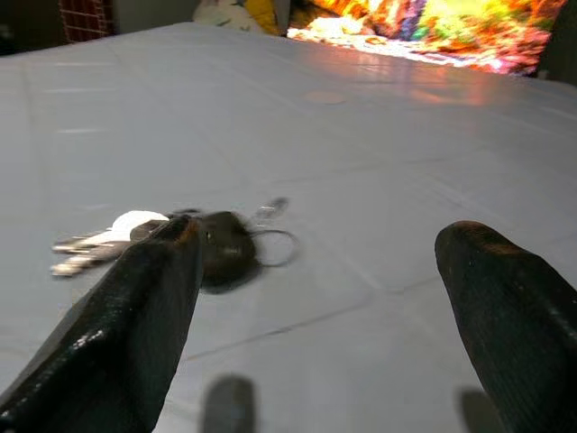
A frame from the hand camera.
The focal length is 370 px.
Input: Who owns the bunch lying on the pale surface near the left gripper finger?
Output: The photo doesn't show who it belongs to, so I can't tell.
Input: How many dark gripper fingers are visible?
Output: Two gripper fingers.
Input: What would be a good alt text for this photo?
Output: Two dark gripper fingers reach over a pale surface where a set of keys lies, with a brightly coloured picture in the background.
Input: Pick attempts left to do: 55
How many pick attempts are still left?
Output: 55 pick attempts.
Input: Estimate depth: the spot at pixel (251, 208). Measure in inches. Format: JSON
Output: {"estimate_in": 7.8}
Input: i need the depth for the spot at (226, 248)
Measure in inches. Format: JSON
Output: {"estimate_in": 6.5}
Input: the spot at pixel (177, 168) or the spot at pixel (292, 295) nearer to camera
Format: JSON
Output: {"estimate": "spot at pixel (292, 295)"}
